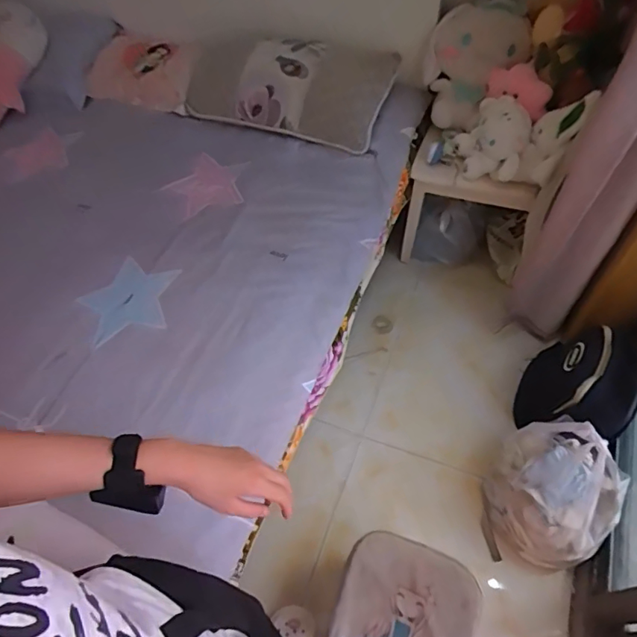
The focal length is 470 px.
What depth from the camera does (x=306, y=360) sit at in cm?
106.1

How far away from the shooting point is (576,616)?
1058mm

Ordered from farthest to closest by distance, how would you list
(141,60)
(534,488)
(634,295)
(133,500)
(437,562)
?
(141,60) → (634,295) → (534,488) → (437,562) → (133,500)

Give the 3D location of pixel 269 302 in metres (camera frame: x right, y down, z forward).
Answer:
(-0.112, -0.037, 1.089)

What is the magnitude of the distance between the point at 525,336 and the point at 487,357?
135mm

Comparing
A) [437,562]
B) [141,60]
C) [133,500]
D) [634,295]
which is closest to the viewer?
[133,500]

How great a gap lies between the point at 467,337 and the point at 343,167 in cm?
66.1

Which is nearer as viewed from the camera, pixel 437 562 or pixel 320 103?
pixel 437 562

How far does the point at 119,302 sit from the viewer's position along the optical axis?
1.075 m

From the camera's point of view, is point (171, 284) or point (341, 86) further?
point (341, 86)

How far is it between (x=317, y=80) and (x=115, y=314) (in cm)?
77.5

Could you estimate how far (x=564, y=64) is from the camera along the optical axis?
46.46 inches

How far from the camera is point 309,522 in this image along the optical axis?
1.296 metres

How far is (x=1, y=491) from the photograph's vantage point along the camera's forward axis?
396mm

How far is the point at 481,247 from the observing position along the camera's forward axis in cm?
170.0

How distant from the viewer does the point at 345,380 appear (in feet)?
4.869

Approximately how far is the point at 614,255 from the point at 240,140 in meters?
1.020

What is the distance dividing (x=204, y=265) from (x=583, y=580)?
114.3cm

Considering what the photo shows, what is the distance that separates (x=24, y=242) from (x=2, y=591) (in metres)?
1.232

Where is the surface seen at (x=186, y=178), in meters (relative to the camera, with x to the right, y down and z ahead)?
(-0.351, -0.373, 1.261)

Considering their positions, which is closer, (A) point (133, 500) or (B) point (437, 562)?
(A) point (133, 500)

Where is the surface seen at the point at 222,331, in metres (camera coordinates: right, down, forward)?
(-0.208, 0.028, 1.029)

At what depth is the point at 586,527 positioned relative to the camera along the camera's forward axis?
103.2 cm
